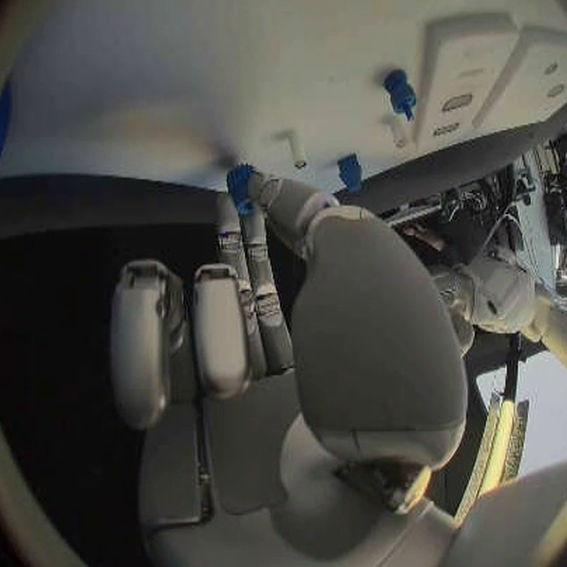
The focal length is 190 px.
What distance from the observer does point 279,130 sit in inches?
3.82

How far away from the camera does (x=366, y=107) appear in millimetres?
87

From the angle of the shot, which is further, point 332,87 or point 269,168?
point 269,168

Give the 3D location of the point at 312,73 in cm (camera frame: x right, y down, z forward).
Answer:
(1.2, -7.4, 6.2)

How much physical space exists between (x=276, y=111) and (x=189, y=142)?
0.159 ft

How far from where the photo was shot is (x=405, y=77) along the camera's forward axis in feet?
0.200

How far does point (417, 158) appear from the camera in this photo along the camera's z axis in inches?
6.70

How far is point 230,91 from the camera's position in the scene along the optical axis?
0.063m

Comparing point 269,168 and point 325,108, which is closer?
point 325,108

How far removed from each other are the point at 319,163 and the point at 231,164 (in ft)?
0.253

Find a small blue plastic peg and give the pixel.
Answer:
(241, 182)

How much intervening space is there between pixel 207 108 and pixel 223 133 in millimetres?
19

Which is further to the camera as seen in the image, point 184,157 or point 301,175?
point 301,175

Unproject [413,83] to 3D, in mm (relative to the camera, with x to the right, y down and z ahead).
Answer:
(73, -90, 66)

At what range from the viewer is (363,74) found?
0.209 feet

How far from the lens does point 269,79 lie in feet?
0.201

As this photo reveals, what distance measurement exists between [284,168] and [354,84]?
8.2cm

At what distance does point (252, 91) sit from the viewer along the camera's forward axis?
0.217ft
